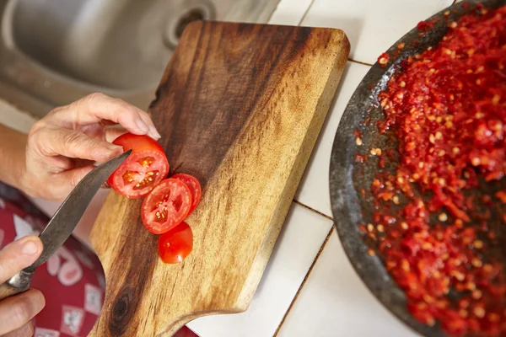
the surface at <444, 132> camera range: 445 millimetres
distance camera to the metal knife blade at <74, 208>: 479 millimetres
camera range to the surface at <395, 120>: 465 millimetres
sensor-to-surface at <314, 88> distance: 506 millimetres
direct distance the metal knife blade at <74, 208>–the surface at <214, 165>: 128 millimetres
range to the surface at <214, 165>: 531 millimetres
